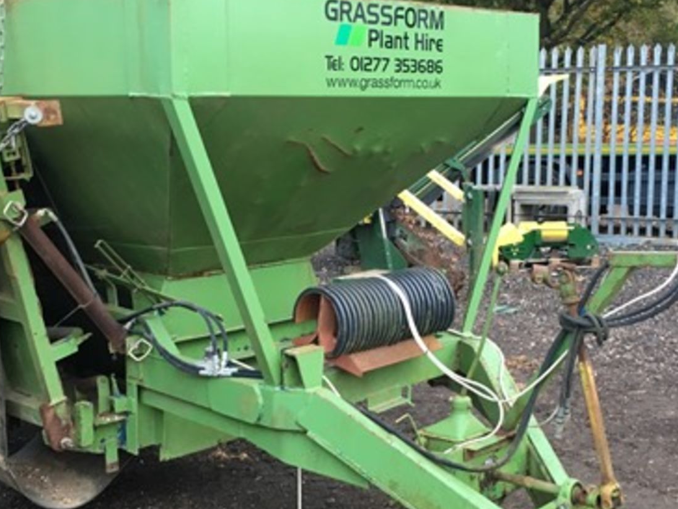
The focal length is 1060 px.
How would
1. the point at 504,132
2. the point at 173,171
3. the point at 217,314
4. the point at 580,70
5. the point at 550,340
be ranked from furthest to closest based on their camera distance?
the point at 580,70 > the point at 550,340 > the point at 504,132 > the point at 217,314 > the point at 173,171

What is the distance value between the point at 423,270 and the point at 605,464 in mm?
1183

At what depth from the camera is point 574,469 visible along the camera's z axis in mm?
4655

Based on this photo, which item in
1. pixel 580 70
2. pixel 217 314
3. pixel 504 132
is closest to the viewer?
pixel 217 314

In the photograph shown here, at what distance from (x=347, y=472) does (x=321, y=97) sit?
1.20 meters

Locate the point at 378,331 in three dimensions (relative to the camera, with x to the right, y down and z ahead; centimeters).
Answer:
(14, 27, 375)

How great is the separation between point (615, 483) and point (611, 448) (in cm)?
186

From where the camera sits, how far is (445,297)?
159 inches

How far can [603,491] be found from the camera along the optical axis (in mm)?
3072

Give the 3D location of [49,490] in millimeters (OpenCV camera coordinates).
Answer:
(-1101, 897, 4011)

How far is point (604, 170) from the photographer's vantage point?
11.7 meters

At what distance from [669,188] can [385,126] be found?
8.30 metres

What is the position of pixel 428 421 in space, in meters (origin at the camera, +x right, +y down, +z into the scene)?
(0.45, 0.83, 5.28)

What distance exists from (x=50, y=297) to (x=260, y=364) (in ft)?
3.70

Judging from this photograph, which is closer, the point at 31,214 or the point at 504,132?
the point at 31,214

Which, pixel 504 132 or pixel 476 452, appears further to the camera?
pixel 504 132

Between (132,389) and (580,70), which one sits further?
(580,70)

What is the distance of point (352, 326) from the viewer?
144 inches

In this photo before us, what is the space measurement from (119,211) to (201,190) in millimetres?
615

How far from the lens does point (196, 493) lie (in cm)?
436

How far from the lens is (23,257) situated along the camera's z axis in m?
3.60

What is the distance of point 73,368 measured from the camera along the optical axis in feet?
14.1

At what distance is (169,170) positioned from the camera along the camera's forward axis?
11.0 ft
